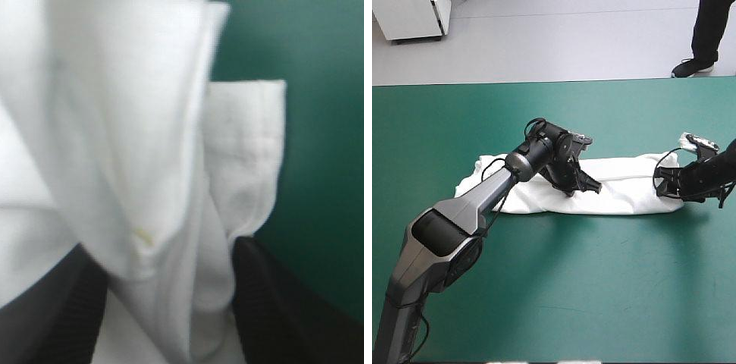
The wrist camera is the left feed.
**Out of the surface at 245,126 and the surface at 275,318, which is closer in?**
surface at 275,318

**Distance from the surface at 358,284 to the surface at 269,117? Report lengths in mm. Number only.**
54

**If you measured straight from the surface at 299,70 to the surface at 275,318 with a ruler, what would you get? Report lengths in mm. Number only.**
65

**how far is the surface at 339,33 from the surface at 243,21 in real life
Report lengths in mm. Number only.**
26

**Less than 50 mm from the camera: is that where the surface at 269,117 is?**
no

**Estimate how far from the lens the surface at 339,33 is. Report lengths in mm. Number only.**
99

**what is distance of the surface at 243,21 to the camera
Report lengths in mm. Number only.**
108

